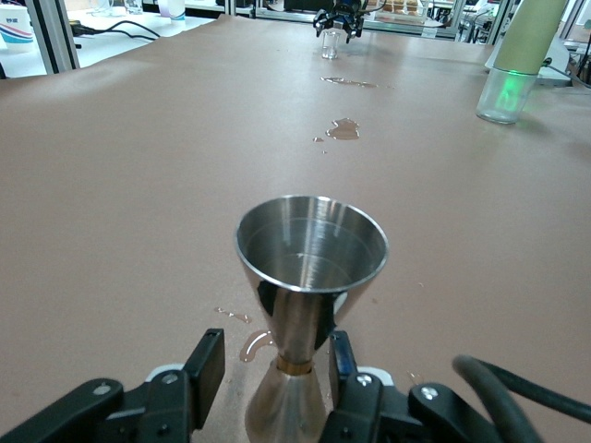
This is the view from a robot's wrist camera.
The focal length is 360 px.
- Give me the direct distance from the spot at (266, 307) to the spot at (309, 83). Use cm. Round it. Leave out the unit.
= 71
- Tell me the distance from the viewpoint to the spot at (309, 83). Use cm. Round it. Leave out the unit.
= 74
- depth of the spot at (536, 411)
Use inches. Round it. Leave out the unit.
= 8
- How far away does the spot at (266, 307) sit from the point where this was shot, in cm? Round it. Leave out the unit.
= 11
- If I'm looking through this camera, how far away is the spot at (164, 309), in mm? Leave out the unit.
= 230
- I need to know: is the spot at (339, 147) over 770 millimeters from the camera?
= No.
